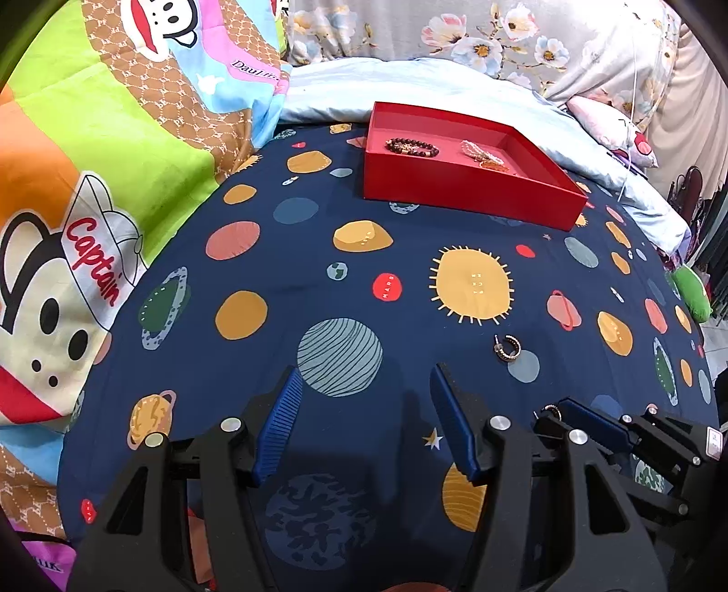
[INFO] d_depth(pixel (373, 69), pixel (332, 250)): 53.1 cm
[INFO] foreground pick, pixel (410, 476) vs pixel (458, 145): pixel (410, 476)
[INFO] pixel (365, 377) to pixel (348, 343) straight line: 2.3 cm
